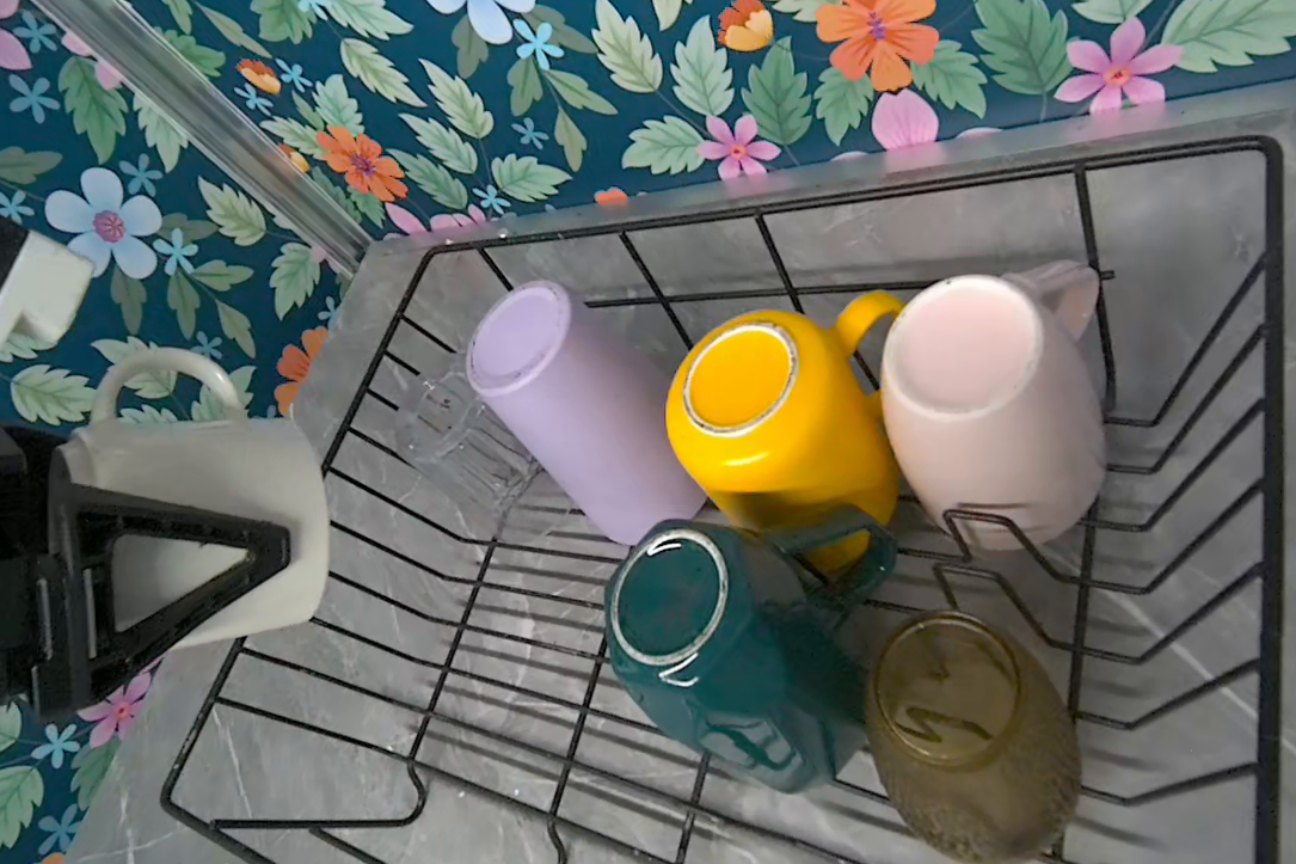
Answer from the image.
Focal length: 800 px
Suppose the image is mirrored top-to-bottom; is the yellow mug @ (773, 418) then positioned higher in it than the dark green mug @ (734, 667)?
no
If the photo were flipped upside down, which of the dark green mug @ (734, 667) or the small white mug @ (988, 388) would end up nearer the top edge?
the dark green mug
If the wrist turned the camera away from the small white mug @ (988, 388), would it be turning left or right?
left
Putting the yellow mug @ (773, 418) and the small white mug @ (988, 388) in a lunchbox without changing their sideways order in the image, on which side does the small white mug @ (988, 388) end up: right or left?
right
